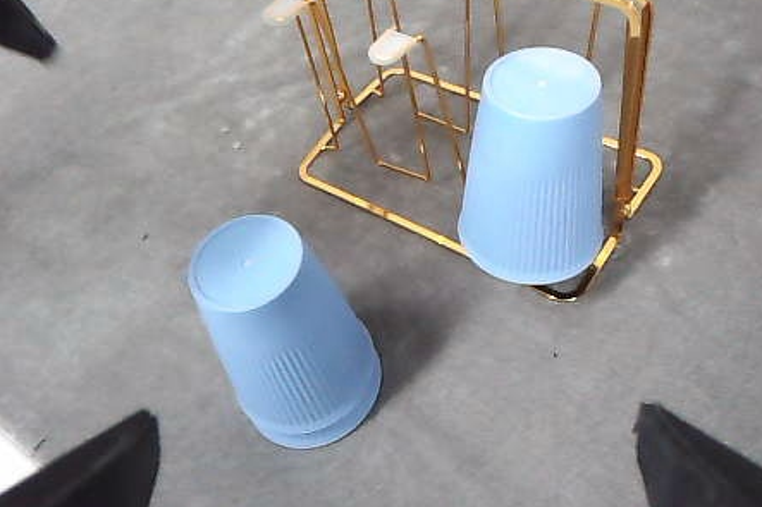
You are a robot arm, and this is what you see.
(1) What does the top cup measure across in mm?
Solution: About 68mm across.
(2) What's the span of the top cup along its longest direction in mm?
Solution: around 127mm
